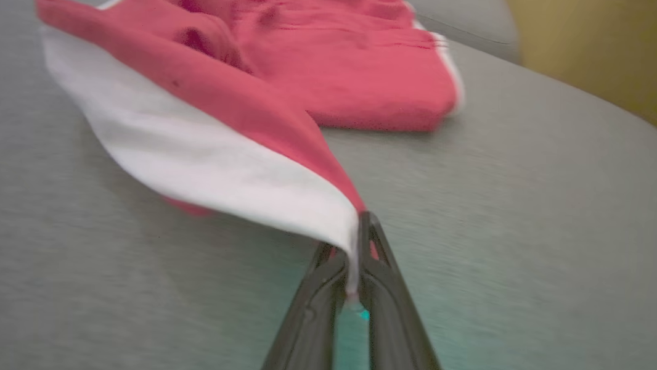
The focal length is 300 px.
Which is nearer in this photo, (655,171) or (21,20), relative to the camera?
(21,20)

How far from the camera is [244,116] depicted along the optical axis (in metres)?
0.117

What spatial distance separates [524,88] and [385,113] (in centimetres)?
18.7

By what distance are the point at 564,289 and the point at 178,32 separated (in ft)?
0.749

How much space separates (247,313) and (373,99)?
0.128 m

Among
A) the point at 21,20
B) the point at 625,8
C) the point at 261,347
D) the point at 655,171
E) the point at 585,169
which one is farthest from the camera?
the point at 625,8

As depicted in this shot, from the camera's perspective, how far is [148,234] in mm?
126

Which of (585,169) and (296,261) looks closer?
(296,261)

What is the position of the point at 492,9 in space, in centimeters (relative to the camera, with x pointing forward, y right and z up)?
(50.0, 27.4, 29.5)

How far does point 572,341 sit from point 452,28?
46.2cm

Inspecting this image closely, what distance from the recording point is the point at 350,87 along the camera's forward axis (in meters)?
0.179

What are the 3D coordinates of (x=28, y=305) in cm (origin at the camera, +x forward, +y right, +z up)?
(10.6, -10.4, -4.2)

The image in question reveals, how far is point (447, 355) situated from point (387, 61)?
6.74 inches

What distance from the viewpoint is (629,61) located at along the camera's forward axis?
385 mm

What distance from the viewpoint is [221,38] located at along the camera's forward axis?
15.3 cm

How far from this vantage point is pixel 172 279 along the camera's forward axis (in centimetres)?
11.8

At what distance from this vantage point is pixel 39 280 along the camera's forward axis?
0.364 feet

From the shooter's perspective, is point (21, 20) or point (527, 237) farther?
point (21, 20)

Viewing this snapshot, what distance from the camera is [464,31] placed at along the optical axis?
1.522 feet

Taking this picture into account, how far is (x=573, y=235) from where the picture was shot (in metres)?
0.171

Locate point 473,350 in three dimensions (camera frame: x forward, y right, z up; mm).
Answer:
(122, 62, -71)

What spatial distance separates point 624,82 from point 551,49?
0.112 m

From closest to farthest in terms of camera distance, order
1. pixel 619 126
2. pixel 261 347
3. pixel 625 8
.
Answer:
1. pixel 261 347
2. pixel 619 126
3. pixel 625 8
